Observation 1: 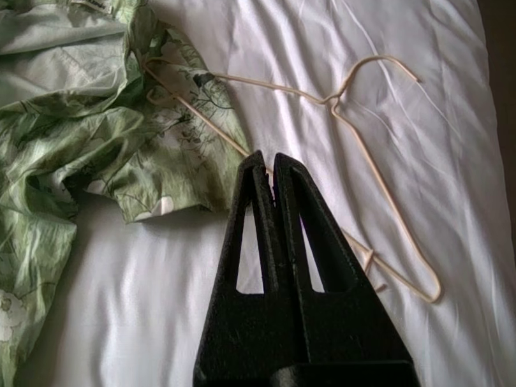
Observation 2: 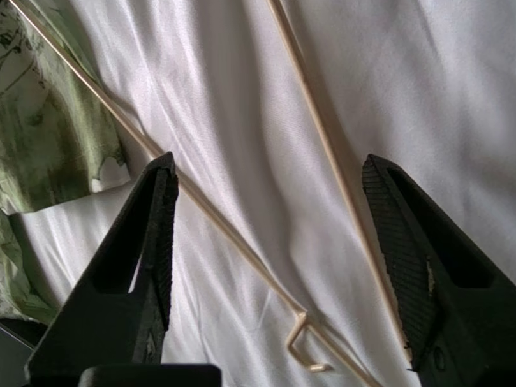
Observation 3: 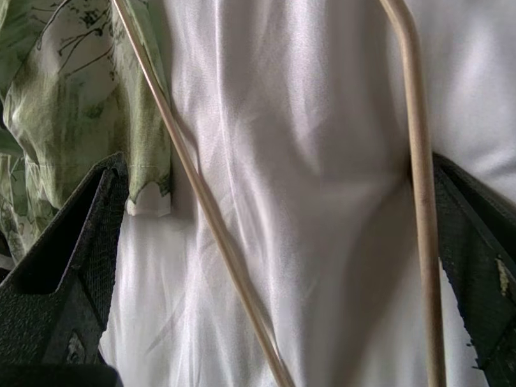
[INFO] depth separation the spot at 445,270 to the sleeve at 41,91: 12 cm
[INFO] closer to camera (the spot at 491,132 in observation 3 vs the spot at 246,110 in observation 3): the spot at 491,132 in observation 3
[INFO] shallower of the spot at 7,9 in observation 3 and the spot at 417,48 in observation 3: the spot at 417,48 in observation 3
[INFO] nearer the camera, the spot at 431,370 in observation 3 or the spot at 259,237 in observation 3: the spot at 431,370 in observation 3
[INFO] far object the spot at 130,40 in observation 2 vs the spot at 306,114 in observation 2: the spot at 130,40 in observation 2
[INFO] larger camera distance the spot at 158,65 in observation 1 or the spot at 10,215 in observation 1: the spot at 158,65 in observation 1
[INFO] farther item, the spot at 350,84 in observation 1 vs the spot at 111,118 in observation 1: the spot at 350,84 in observation 1
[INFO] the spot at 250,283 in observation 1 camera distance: 36 cm
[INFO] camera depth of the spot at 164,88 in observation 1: 47 cm
